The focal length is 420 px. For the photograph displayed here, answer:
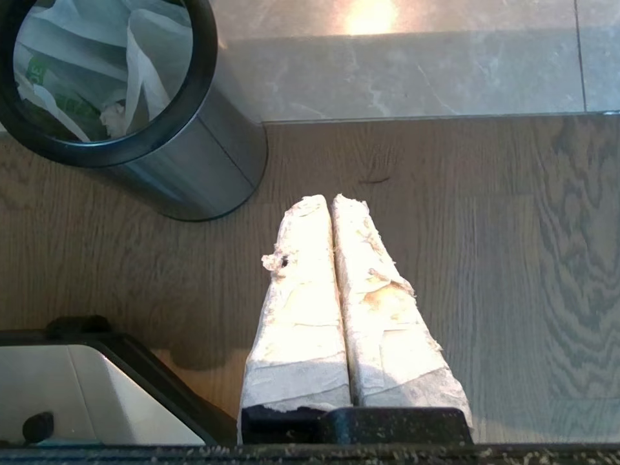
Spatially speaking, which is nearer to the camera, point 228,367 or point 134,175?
point 134,175

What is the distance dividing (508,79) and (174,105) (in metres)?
0.567

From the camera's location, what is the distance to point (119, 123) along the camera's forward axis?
0.463 meters

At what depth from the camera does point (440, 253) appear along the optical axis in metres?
0.652

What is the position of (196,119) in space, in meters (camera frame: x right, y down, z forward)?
(-0.097, -0.096, 0.350)

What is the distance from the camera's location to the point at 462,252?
2.140 feet

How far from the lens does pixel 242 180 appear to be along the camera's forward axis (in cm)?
57.7

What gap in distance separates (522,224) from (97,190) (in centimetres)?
67.9

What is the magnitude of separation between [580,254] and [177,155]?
612 millimetres

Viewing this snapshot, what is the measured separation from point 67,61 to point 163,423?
373 mm

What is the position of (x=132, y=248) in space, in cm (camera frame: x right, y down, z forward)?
(-28.4, 2.6, 65.4)

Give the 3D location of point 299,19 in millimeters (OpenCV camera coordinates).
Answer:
(-17, -352, 687)

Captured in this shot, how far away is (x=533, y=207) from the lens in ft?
2.159

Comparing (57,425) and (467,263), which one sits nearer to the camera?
(57,425)

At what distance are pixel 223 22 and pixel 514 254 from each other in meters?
0.598

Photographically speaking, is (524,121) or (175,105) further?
(524,121)

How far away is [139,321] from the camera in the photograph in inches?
25.34

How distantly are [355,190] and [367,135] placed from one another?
0.090 m

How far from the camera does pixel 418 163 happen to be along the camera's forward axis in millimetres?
665

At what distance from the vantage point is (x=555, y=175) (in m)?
0.663

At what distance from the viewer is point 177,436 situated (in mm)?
398
